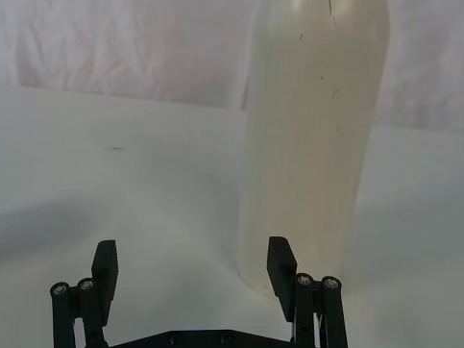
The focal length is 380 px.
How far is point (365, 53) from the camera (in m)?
0.168
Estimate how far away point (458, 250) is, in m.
0.268
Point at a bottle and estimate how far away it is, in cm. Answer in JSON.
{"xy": [319, 54], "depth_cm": 17.0}
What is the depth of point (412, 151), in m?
0.414
